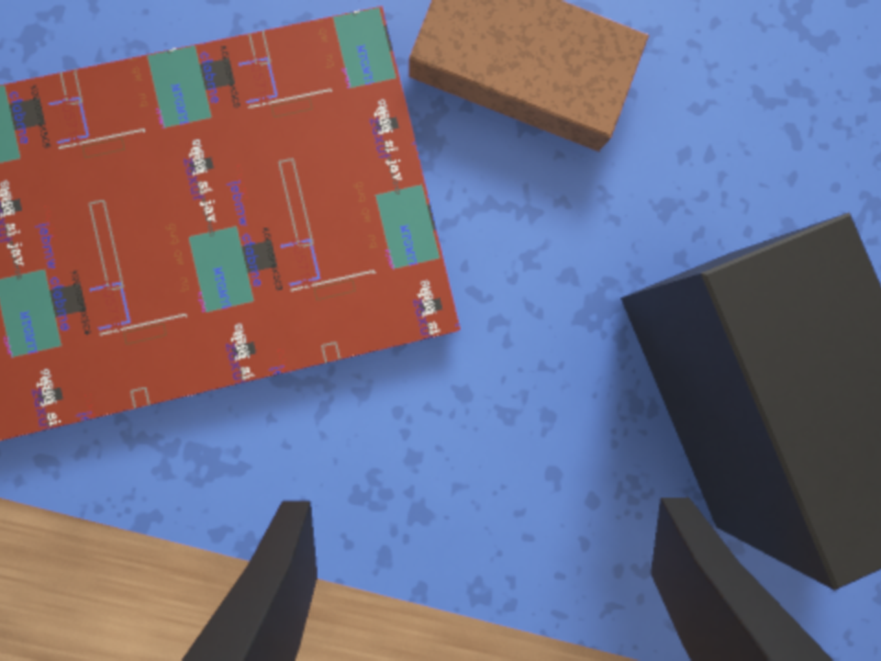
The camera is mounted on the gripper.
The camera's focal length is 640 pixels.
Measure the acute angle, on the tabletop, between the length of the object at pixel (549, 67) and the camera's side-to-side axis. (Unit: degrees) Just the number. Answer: 21
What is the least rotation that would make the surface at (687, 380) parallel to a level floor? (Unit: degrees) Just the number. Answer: 90
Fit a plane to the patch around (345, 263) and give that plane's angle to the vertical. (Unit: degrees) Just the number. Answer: 90
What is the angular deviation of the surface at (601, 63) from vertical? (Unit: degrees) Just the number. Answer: 90
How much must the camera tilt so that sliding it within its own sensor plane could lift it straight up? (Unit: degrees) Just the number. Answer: 86
